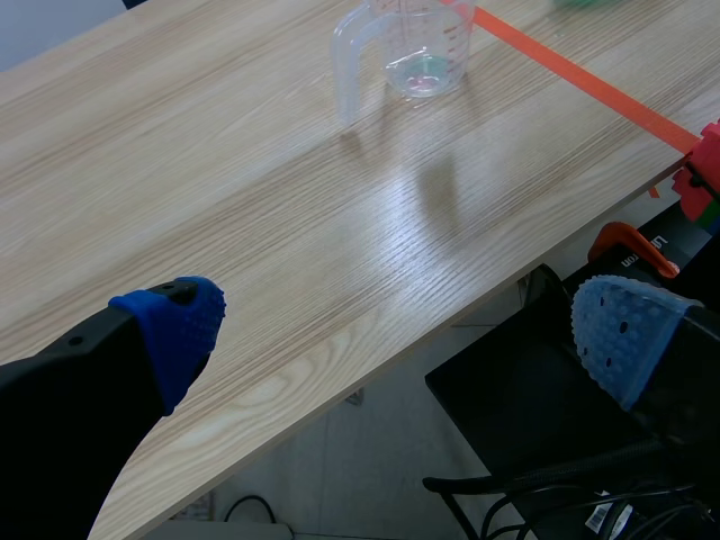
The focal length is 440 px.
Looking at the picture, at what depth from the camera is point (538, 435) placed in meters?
0.46

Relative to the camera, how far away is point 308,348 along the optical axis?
299 millimetres

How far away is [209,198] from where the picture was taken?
0.38 m

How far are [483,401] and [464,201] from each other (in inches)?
10.10

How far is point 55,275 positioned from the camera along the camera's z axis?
37.0 cm

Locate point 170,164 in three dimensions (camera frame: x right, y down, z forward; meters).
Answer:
(-0.181, -0.107, 0.412)

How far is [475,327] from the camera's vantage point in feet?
3.35

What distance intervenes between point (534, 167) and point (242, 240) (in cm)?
23.5

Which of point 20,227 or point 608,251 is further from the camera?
point 608,251

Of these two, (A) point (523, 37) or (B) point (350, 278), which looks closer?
(B) point (350, 278)

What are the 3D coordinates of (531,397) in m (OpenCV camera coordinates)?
(0.183, 0.130, 0.480)

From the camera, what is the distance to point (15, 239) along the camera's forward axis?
40.0 centimetres

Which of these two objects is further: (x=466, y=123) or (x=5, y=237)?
(x=5, y=237)

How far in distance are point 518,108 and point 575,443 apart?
13.08 inches

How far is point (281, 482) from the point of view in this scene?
0.94 metres

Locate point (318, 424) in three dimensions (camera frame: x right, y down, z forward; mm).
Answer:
(-99, 326, 986)

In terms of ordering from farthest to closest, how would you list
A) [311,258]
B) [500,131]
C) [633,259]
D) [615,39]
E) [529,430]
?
1. [633,259]
2. [529,430]
3. [615,39]
4. [500,131]
5. [311,258]

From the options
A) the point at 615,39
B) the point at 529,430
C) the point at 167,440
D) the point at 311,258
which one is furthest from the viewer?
the point at 529,430

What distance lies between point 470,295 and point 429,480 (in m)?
0.32

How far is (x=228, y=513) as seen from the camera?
935 mm

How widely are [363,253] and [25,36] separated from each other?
77.3 cm

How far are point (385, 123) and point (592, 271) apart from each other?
319 mm

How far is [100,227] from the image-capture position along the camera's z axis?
38.8 centimetres
